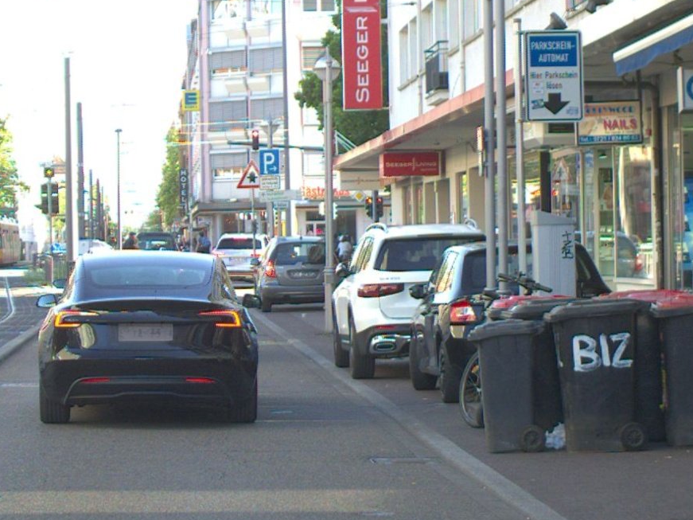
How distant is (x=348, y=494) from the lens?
1637 centimetres

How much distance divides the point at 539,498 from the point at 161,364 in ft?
21.3

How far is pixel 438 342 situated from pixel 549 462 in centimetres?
907

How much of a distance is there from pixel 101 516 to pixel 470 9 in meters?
46.9

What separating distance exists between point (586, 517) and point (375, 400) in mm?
11010

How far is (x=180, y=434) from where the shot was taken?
21.1 meters

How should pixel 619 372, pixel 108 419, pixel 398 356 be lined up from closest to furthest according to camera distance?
1. pixel 619 372
2. pixel 108 419
3. pixel 398 356

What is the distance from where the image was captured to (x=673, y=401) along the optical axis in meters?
19.7

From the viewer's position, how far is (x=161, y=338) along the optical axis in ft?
71.7

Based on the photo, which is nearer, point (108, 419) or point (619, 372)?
point (619, 372)

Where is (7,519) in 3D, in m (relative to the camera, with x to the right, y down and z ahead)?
(-1.85, 1.41, 14.79)

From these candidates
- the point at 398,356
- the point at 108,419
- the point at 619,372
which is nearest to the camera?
the point at 619,372

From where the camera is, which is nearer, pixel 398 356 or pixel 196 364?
pixel 196 364

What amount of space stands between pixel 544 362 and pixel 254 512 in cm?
453

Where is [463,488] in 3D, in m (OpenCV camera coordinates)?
(0.71, 1.39, 16.72)

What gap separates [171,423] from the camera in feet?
73.1

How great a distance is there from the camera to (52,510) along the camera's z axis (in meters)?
15.2

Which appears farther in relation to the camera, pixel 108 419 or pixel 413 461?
pixel 108 419

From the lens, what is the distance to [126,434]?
20.9 meters

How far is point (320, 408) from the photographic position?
80.1ft

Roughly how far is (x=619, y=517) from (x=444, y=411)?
8753 millimetres

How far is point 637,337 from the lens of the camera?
1903cm

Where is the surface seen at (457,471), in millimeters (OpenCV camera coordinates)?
(729, 1387, 18055)
